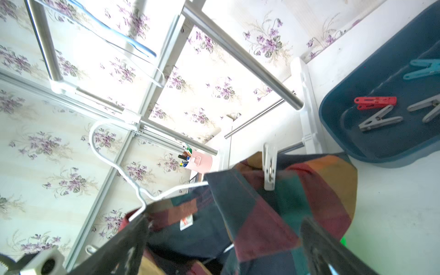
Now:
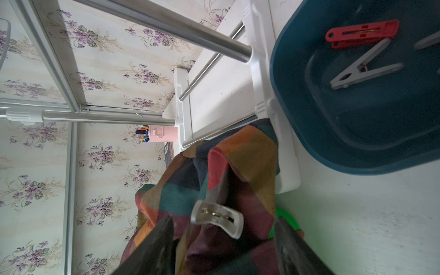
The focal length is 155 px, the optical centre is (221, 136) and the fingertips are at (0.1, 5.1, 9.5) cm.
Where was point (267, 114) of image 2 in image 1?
[313, 142]
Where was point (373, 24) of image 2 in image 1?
[381, 97]
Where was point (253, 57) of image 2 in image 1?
[304, 108]
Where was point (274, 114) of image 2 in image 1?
[318, 142]
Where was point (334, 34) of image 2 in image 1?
[359, 99]
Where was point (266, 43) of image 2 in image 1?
[311, 103]
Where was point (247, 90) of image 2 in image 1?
[291, 132]
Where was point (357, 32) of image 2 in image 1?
[373, 100]
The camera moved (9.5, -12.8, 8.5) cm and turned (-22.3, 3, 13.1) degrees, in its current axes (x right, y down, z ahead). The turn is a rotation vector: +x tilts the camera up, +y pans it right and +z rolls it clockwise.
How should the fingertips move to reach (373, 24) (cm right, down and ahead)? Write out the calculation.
Match in image 1: (381, 97)
Lens distortion: small
With the camera's turn undone = (381, 97) rotated by (22.3, -3, -13.1) degrees = (380, -19)
Shift in y = -19 - 24 = -43 px
Pixels from centre = -19 - 136 = -155 px
Depth = (focal length * move down - pixels from centre * move ahead) / shift = (155 * (-12.8) - (-155) * 8.5) / (-43) = (-1984 - (-1317.5)) / (-43) = -666.5 / (-43) = 15.5 cm
Right of the camera ≈ 15.3 cm
Down from the camera ≈ -10.5 cm
From the fingertips = (right, down, depth) - fingertips = (15.3, -10.5, 15.5) - (0.1, 5.1, 9.5) = (15.2, -15.6, 6.0) cm
Between the fingers? no
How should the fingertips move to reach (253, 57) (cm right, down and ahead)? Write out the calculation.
Match in image 1: (304, 108)
Lens distortion: small, but non-square pixels can throw off triangulation
Estimated depth ≈ 23.2 cm
Right of the camera ≈ 4.8 cm
Down from the camera ≈ -11.0 cm
From the fingertips = (right, down, depth) - fingertips = (4.8, -11.0, 23.2) - (0.1, 5.1, 9.5) = (4.7, -16.1, 13.7) cm
Between the fingers? no
